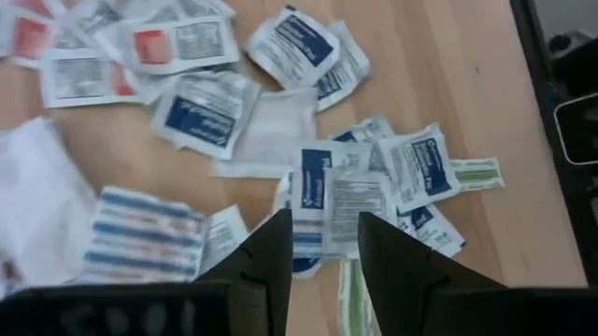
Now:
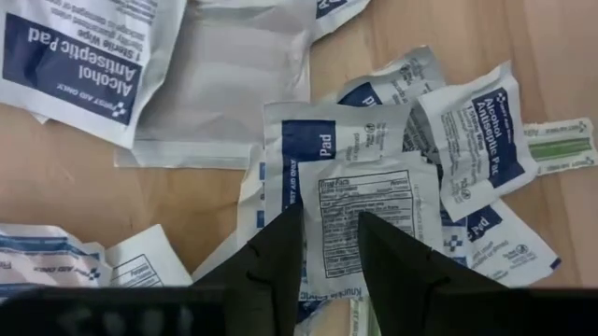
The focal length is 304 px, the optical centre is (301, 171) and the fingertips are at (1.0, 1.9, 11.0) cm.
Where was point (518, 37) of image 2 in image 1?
[447, 110]
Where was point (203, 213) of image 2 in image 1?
[256, 201]
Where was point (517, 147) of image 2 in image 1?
[445, 173]
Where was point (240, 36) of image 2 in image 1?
[280, 109]
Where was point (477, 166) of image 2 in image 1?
[416, 182]
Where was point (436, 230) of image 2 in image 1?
[394, 219]
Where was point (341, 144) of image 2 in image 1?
[334, 164]
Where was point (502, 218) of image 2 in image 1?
[432, 215]
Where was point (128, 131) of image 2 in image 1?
[225, 151]
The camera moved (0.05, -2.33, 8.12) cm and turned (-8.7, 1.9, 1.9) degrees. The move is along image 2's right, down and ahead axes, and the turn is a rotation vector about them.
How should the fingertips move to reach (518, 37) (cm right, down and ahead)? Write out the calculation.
Same point in image 1: (447, 110)
Lens distortion: small
Corrected for the turn = (447, 110) rotated by (8.7, -1.9, -1.9) degrees = (438, 57)
Shift in x = 438 - 518 = -80 px
Pixels from centre = 438 - 301 = 137 px
Depth = (focal length * move right - pixels from centre * move ahead) / shift = (304 * 0.05 - 137 * 8.12) / (-80) = (15.2 - 1112.44) / (-80) = -1097.24 / (-80) = 13.7 cm
Right of the camera = (x - centre x) * depth / focal length = (518 - 301) * 13.7 / 304 = 9.8 cm
Down from the camera = (y - centre y) * depth / focal length = (37 - 171) * 13.7 / 304 = -6.0 cm
From the fingertips = (right, down, depth) - fingertips = (9.8, -6.0, 13.7) - (1.0, 1.9, 11.0) = (8.8, -7.9, 2.7) cm
Between the fingers? no
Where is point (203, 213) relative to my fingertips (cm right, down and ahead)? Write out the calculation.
Same point in image 1: (256, 201)
Lens distortion: small
Corrected for the turn = (256, 201) rotated by (8.7, -1.9, -1.9) degrees = (246, 156)
Shift in y = 156 - 213 = -57 px
Pixels from centre = 156 - 171 = -15 px
Depth = (focal length * move down - pixels from centre * move ahead) / shift = (304 * (-2.33) - (-15) * 8.12) / (-57) = (-708.32 - (-121.8)) / (-57) = -586.52 / (-57) = 10.3 cm
Right of the camera = (x - centre x) * depth / focal length = (203 - 301) * 10.3 / 304 = -3.3 cm
Down from the camera = (y - centre y) * depth / focal length = (213 - 171) * 10.3 / 304 = 1.4 cm
From the fingertips = (right, down, depth) - fingertips = (-3.3, 1.4, 10.3) - (1.0, 1.9, 11.0) = (-4.3, -0.5, -0.7) cm
Between the fingers? maybe
